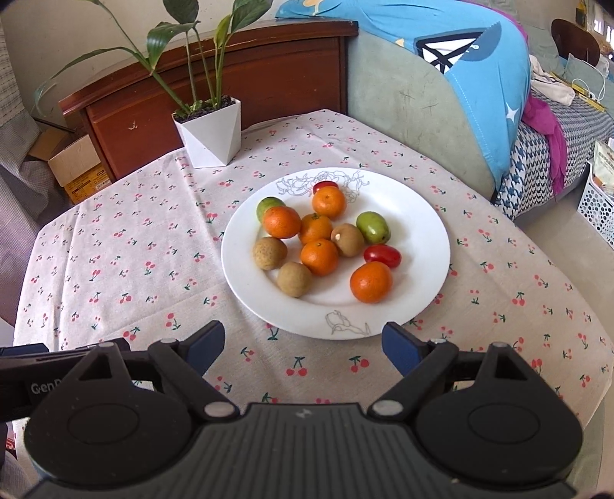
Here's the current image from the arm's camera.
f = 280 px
Q: Is it the case that point (284, 313) is closer to the camera than the white plate @ (418, 215)? Reply YES or NO.
A: YES
Q: The orange @ (370, 282) closer than 0.3 metres to the lens? Reply YES or NO.
A: YES
Q: Tell me the distance between the white plate @ (418, 215) and the orange @ (370, 282).
A: 0.111 metres
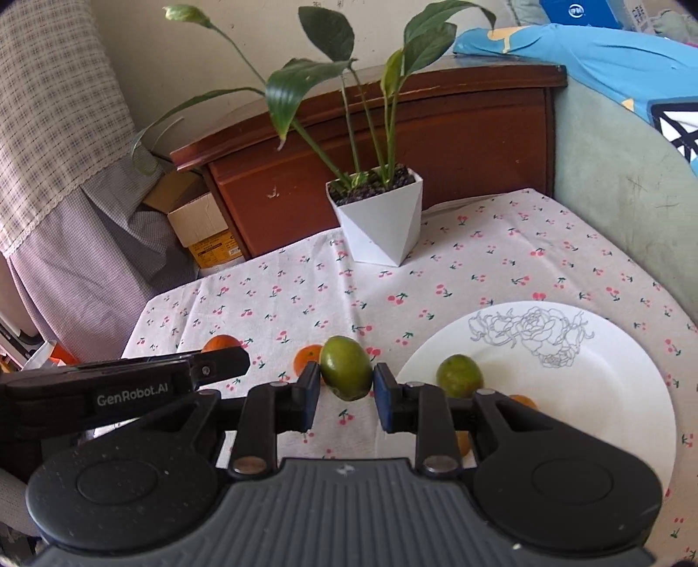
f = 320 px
Q: Is it the case that the green fruit @ (346, 367) is closer to the camera than point (549, 400)? Reply YES or NO.
A: YES
Q: The white plate @ (611, 371) closer than 0.12 metres to the lens? Reply YES or NO.
A: NO
Q: Tell me the distance between the white plate @ (611, 371) and the green fruit @ (346, 367).
A: 0.190 metres
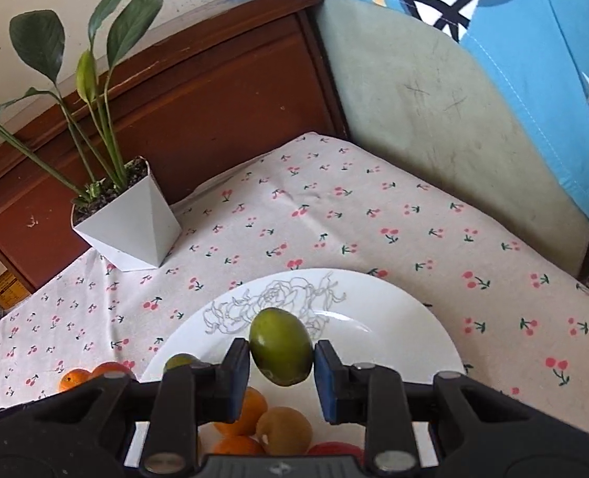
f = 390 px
Q: Is it the case that the green fruit @ (281, 353) is closer to the camera than the yellow-brown fruit @ (284, 430)? Reply YES or NO.
A: YES
Q: Point (122, 167) closer than 0.6 metres to the lens? Reply YES or NO.
A: YES
Q: Tell me the distance between the green fruit @ (281, 353) and the yellow-brown fruit @ (284, 430).
A: 0.062 metres
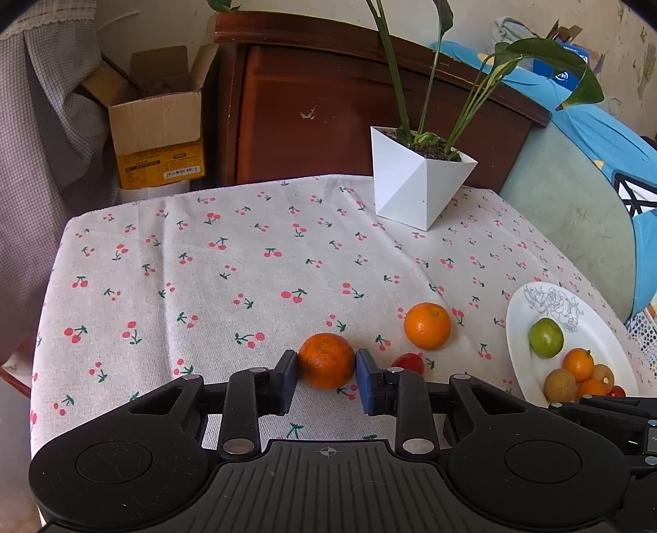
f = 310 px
Q: Is it the case that the open cardboard box @ (160, 135) is closer to the camera than the white angular plant pot @ (419, 189)? Reply YES or NO.
A: NO
Q: The brown wooden cabinet @ (312, 103) closer than 0.11 metres to the lens? Reply YES or NO.
A: NO
Q: Tell me the distance between the brown wooden cabinet @ (312, 103) and point (505, 336).
A: 0.275 metres
